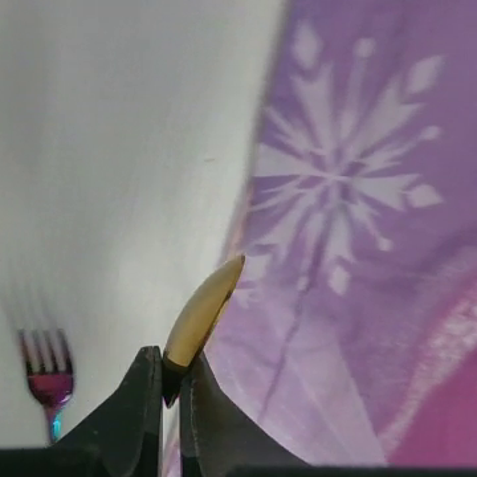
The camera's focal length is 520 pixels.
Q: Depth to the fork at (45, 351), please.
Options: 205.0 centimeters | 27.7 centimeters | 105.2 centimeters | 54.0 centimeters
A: 27.7 centimeters
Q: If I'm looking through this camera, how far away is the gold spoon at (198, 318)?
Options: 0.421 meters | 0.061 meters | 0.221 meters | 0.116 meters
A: 0.116 meters
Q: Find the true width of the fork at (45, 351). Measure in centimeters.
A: 2.5 centimeters.
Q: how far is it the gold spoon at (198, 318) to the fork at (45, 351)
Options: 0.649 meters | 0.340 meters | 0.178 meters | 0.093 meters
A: 0.178 meters
